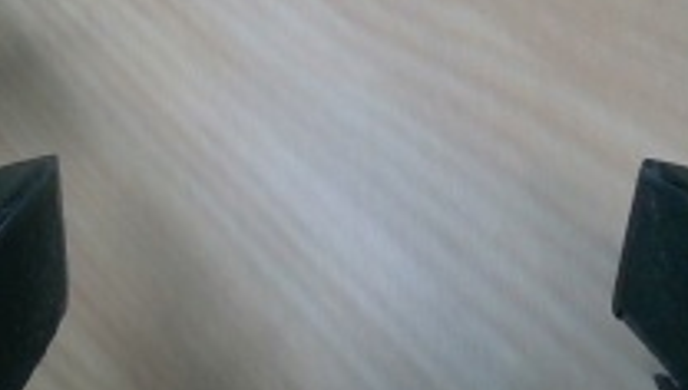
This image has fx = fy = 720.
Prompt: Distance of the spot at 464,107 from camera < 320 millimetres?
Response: Yes.

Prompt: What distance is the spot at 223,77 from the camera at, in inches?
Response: 6.3 inches.

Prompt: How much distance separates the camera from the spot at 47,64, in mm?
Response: 163 millimetres.

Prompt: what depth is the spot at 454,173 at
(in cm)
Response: 14.7 centimetres.

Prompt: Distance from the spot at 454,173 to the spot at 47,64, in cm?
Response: 9.7 centimetres.

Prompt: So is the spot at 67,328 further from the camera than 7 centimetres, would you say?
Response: Yes.

